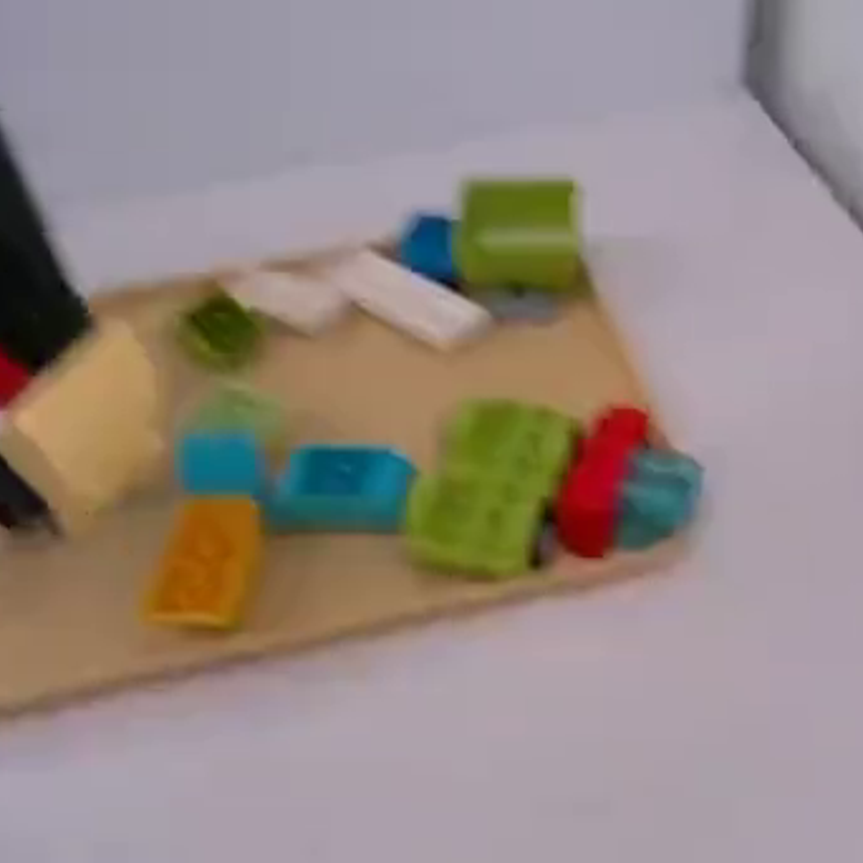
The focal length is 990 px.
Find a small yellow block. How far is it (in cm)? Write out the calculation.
Pixel: (205, 579)
Opposite edges: (168, 547), (253, 580)
Apparent span = sqrt((253 - 168)^2 + (580 - 547)^2) = 91 px
Real span: about 3.7 cm
Depth = focal length * real span / apparent span = 990 * 3.7 / 91 = 40.3 cm
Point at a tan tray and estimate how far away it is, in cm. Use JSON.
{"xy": [49, 629], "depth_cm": 40.8}
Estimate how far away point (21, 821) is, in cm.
35.7
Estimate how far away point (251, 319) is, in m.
0.521
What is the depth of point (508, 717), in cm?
37.9
